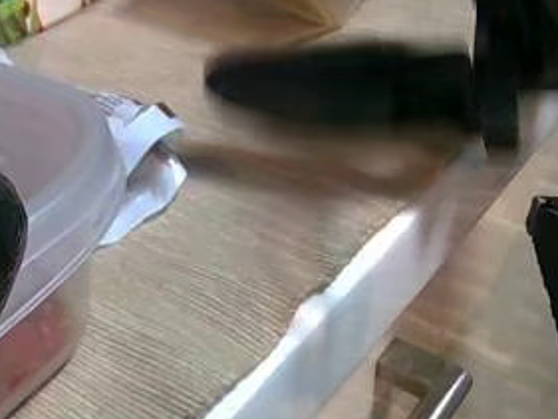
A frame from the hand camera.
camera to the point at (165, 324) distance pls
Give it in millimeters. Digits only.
206
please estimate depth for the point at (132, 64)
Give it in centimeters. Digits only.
32.3
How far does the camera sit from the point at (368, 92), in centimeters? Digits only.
24.6
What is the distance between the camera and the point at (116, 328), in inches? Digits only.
8.1
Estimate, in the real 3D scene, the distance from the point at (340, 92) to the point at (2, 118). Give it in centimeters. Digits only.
10.6
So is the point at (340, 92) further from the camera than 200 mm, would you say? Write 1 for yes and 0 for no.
1
